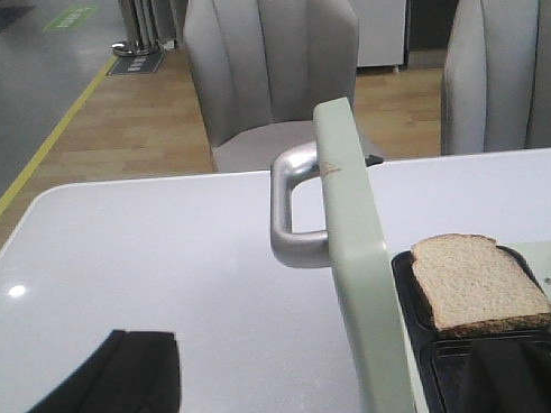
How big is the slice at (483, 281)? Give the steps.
True size ≈ 10.2 cm
Endpoints: (422, 290), (528, 276)
Size in pixels = √((528 − 422)² + (290 − 276)²) = 107 px
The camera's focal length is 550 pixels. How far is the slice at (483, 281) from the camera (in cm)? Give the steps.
Distance from the camera = focal length × true size / size in pixels = 550 × 10.2 / 107 = 52.4 cm
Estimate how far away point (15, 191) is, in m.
2.384
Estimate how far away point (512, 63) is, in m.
1.264
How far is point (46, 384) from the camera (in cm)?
53.3
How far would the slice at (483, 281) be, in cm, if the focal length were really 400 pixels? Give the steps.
Distance from the camera = focal length × true size / size in pixels = 400 × 10.2 / 107 = 38.1 cm
